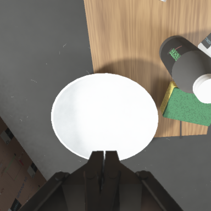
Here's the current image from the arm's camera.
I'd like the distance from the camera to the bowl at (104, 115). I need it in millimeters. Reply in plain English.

About 421mm from the camera.

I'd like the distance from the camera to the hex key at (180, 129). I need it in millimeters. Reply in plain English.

About 433mm from the camera.

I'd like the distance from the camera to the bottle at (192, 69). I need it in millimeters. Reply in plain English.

About 234mm from the camera.

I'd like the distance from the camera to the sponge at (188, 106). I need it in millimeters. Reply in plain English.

About 369mm from the camera.

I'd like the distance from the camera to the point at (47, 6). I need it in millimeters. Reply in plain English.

About 328mm from the camera.

